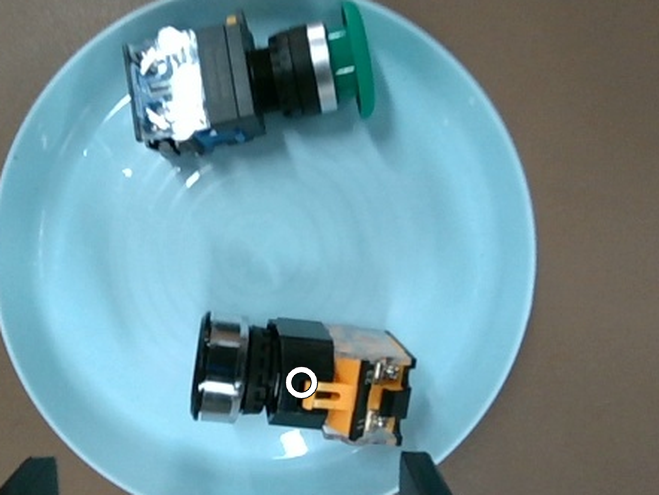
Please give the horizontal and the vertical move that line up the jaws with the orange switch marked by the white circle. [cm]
right by 2.0, then up by 2.2
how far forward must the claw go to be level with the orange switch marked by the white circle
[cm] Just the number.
0.9
